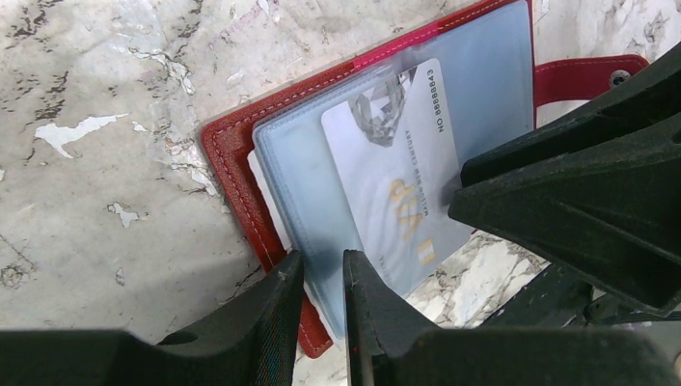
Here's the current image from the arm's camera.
Depth ordering question: point (617,22) in front of point (210,157) relative to the camera? (Y/N)
N.
Depth ordering question: point (248,47) in front of point (446,293) relative to the camera? (Y/N)
Y.
Depth ordering question: point (270,155) in front of point (125,32) relative to the camera? (Y/N)
N.
